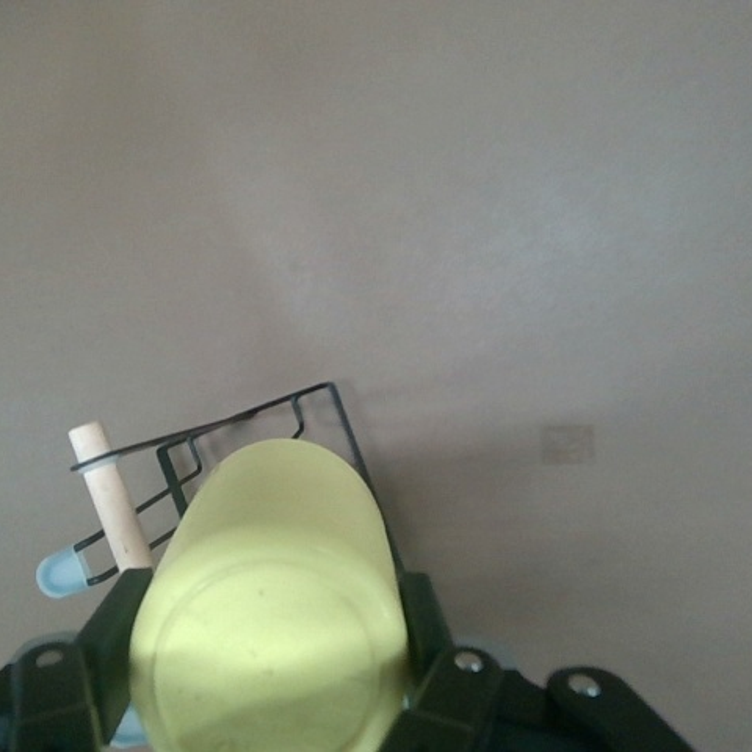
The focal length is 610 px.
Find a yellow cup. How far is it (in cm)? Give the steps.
Position in the image: (270, 635)
Edge pixels: (146, 595), (398, 595)
Size in pixels = 398 - 146 = 252 px
Real size: about 5.2 cm
Depth = focal length * real size / size in pixels = 610 * 5.2 / 252 = 12.6 cm
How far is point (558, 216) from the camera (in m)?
0.354
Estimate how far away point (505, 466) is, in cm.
36.7
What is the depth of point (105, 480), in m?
0.229
